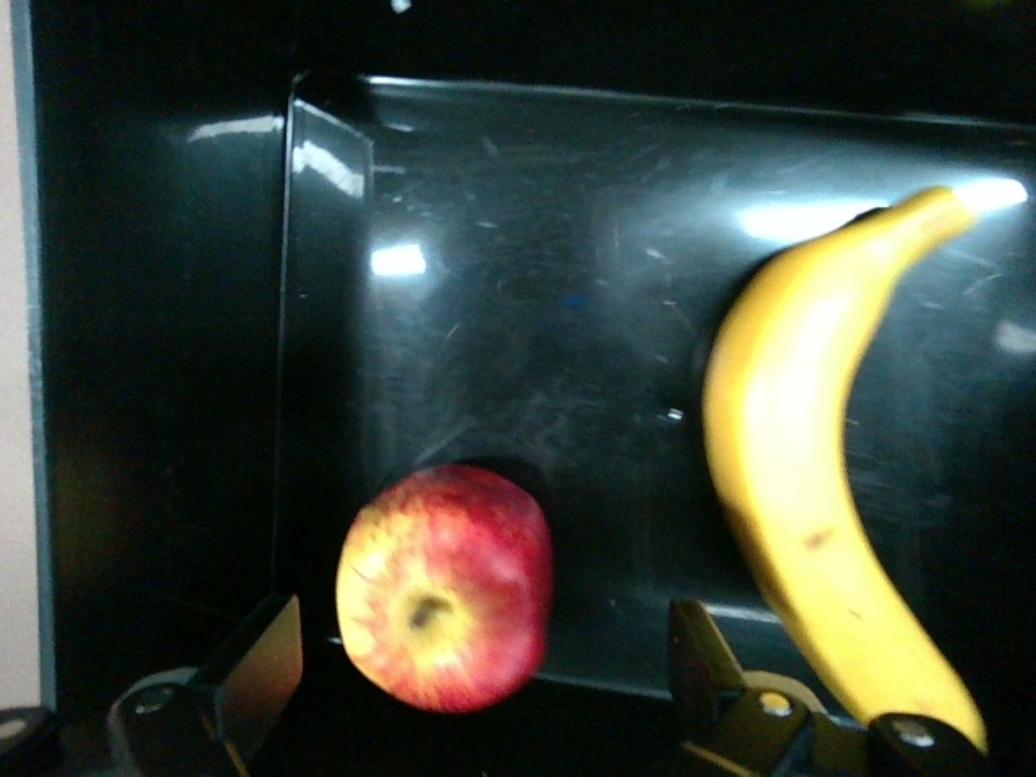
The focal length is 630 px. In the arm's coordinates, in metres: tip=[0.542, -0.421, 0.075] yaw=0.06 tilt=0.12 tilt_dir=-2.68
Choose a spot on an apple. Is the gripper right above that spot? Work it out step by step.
Apple: at (447, 588)
Going straight down, the gripper lands at: (490, 614)
Offset right in the picture ~ -0.012 m
Offset up in the picture ~ 0.008 m
Picture right, in the arm's axes = (cos(yaw), sin(yaw)) = (cos(0.06), sin(0.06)) = (0.998, 0.060)
Picture up, in the arm's axes = (-sin(yaw), cos(yaw)) = (-0.060, 0.998)
Move = offset right * picture right + offset up * picture up = -0.012 * (0.998, 0.060) + 0.008 * (-0.060, 0.998) = (-0.012, 0.007) m
Target = tip + move = (0.542, -0.421) + (-0.012, 0.007) = (0.530, -0.414) m
Distance to move = sqrt((-0.012)**2 + 0.007**2) = 0.014 m
Lined up (within 0.02 m)? 0.014 < 0.02, so yes
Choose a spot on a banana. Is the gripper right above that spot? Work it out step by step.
Banana: at (802, 488)
Going straight down, the gripper lands at: (490, 614)
Offset right in the picture ~ 0.090 m
Offset up in the picture ~ 0.031 m
Picture right, in the arm's axes = (cos(yaw), sin(yaw)) = (cos(0.06), sin(0.06)) = (0.998, 0.060)
Picture up, in the arm's axes = (-sin(yaw), cos(yaw)) = (-0.060, 0.998)
Move = offset right * picture right + offset up * picture up = 0.090 * (0.998, 0.060) + 0.031 * (-0.060, 0.998) = (0.088, 0.036) m
Target = tip + move = (0.542, -0.421) + (0.088, 0.036) = (0.630, -0.385) m
Distance to move = sqrt(0.088**2 + 0.036**2) = 0.095 m
Lined up (within 0.02 m)? 0.095 >= 0.02, so no
